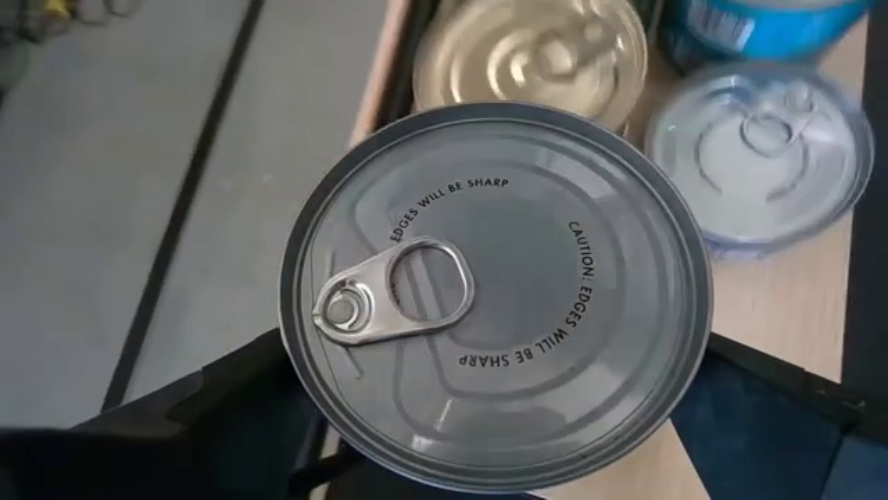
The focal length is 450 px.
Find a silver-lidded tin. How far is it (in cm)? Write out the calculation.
Pixel: (496, 295)
Edges: (281, 292), (711, 307)
Span in the image = √((711 − 281)² + (307 − 292)²) = 430 px
Physical span ≈ 8.2 cm
Depth = focal length × physical span ÷ span in the image = 450 × 8.2 ÷ 430 = 8.6 cm
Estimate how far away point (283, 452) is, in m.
0.085
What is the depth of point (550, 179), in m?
0.091
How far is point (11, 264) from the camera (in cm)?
156.7
